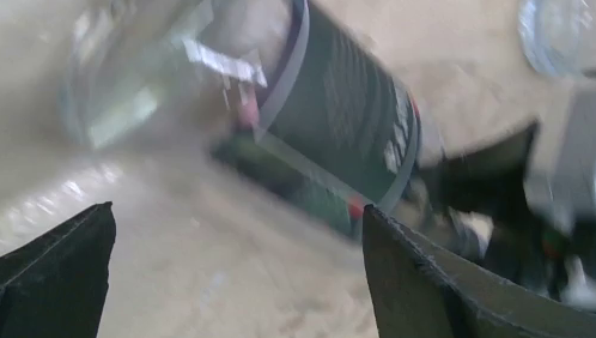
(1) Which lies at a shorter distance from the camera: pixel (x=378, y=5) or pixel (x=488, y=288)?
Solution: Pixel (x=488, y=288).
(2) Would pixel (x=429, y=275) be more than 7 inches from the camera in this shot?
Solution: Nope.
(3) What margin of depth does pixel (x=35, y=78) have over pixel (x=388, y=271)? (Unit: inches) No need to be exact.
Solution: 3 inches.
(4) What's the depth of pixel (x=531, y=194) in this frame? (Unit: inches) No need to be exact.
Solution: 6 inches.
